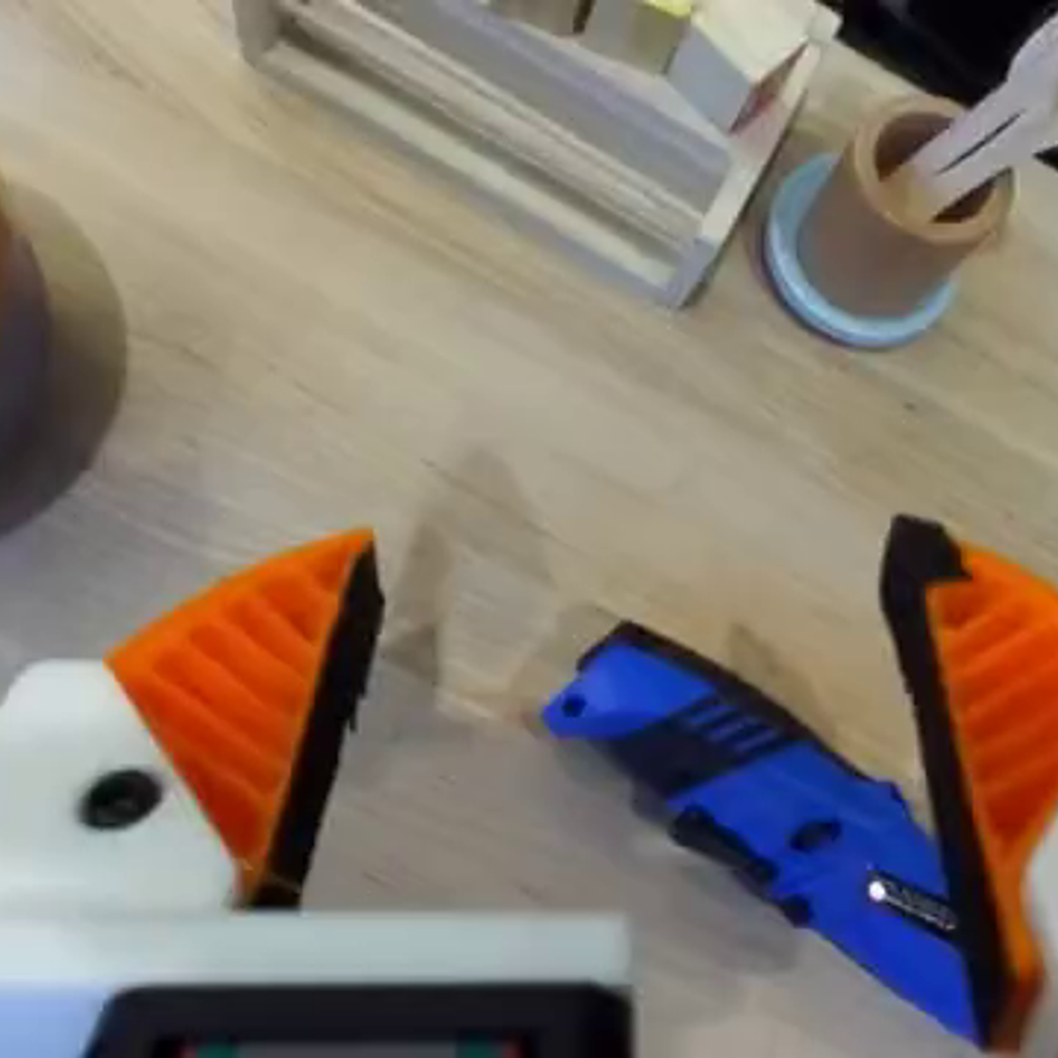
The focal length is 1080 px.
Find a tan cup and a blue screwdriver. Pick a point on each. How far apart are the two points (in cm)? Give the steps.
Tan cup: at (915, 180), depth ≈ 37.0 cm
Blue screwdriver: at (789, 809), depth ≈ 32.6 cm
Offset in the image plane ≈ 21.1 cm
Depth offset = 37.0 − 32.6 = 4.4 cm
Distance = √(offset in the image plane² + depth offset²) = √(21.1² + 4.4²) = 21.6 cm
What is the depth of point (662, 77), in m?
0.367
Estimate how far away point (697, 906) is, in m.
0.352
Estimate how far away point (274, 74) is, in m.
0.387
